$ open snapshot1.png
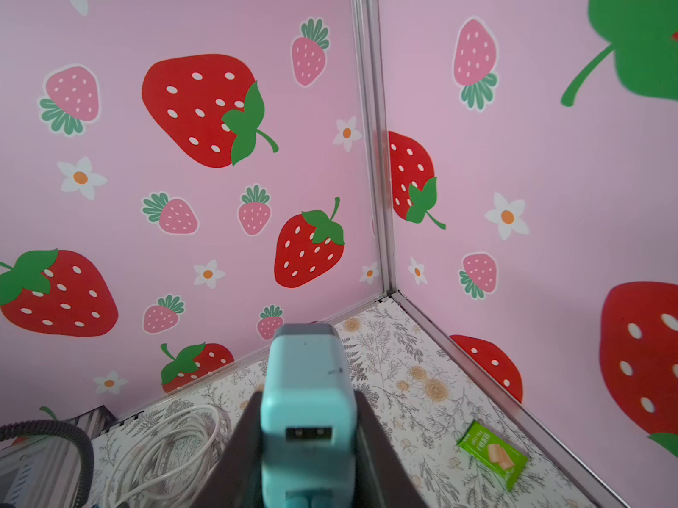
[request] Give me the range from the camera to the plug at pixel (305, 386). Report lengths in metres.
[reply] 0.077
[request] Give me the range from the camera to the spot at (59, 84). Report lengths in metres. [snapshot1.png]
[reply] 0.360
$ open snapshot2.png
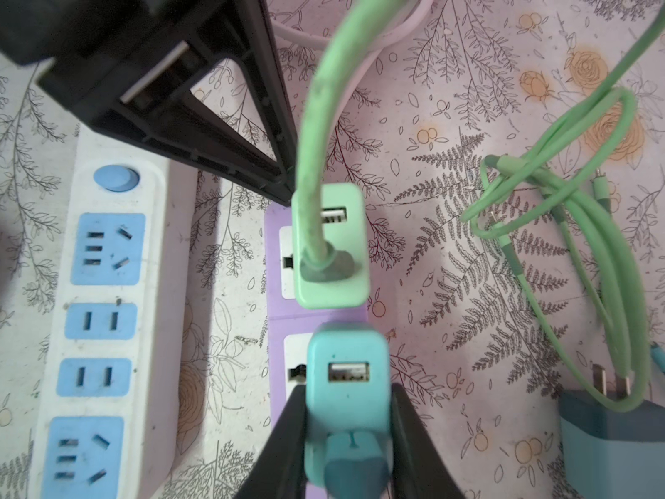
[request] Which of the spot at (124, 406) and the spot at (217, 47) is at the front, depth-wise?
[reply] spot at (217, 47)
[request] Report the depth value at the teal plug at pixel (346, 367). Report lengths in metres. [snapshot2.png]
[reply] 0.084
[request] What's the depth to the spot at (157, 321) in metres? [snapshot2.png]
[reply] 0.145
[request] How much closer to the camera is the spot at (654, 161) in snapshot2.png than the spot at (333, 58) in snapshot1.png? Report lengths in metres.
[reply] 0.339
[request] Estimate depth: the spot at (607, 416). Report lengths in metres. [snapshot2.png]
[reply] 0.129
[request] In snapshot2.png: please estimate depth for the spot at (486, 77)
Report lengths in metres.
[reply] 0.179
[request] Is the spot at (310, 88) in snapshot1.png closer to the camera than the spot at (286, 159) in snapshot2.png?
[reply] no
